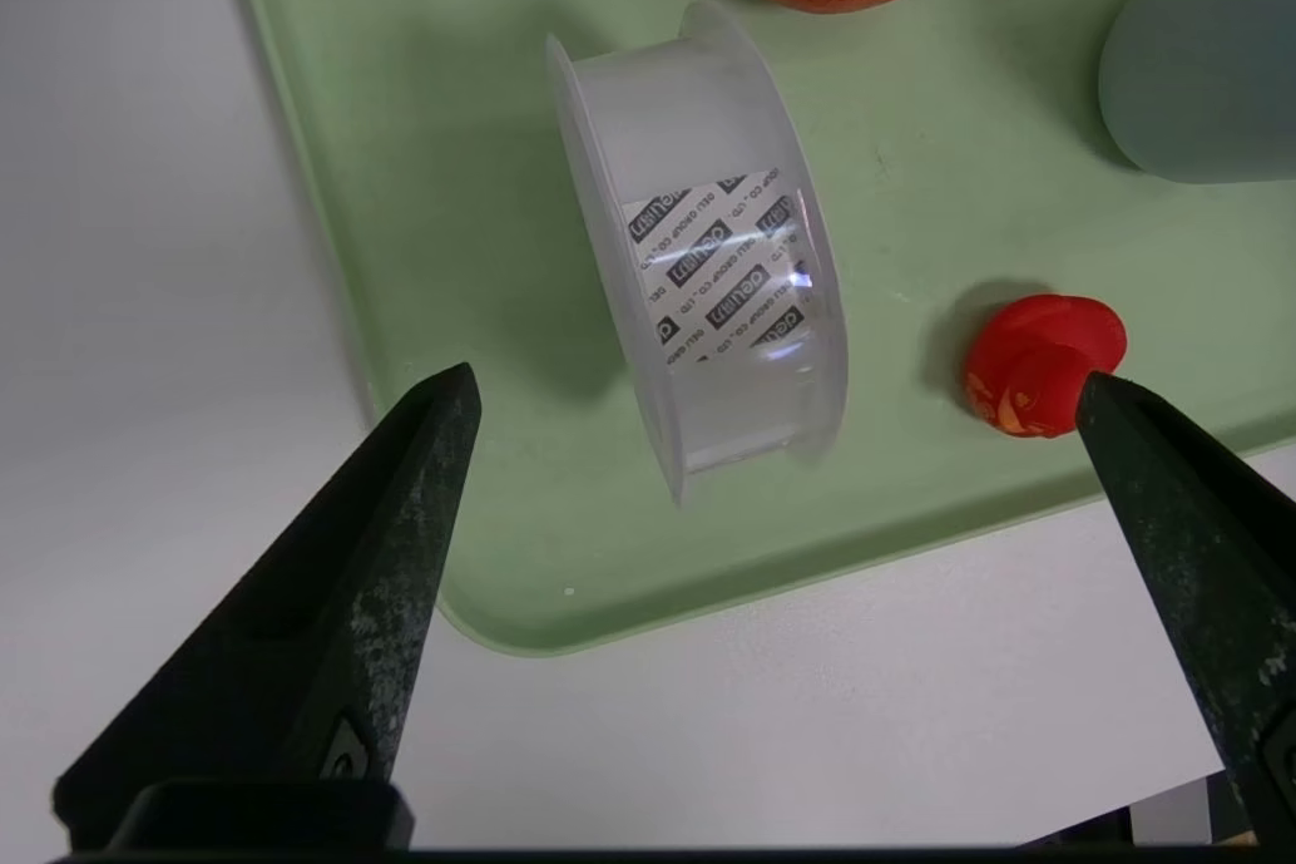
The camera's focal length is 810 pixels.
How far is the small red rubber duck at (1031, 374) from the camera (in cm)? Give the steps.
True size: about 5.0 cm
Edge pixels: (995, 427), (1084, 298)
Size in the image = sqrt((1084 - 995)^2 + (427 - 298)^2) = 157 px
Distance = focal length * true size / size in the image = 810 * 5.0 / 157 = 25.8 cm
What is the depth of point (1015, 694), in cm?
30.0
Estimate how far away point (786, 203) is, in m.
0.144
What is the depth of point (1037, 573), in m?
0.291
